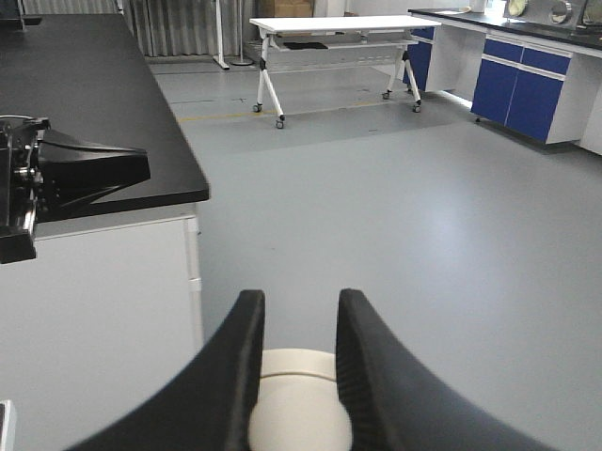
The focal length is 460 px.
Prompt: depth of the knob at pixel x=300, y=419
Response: approximately 9.1 cm

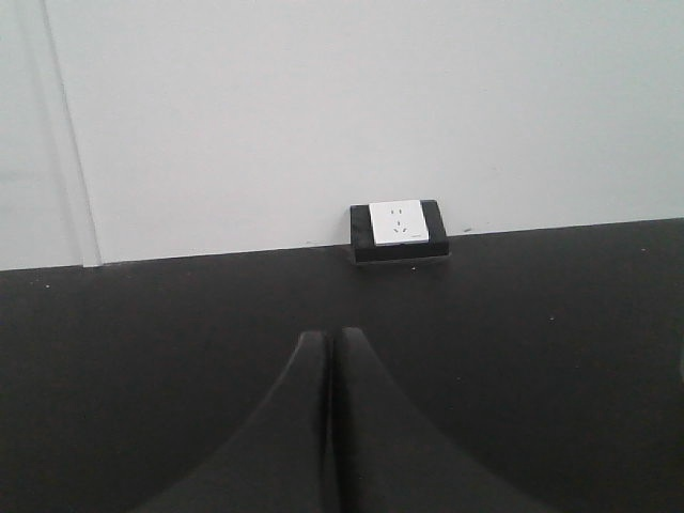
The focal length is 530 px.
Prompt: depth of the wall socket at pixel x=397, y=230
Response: approximately 83.0 cm

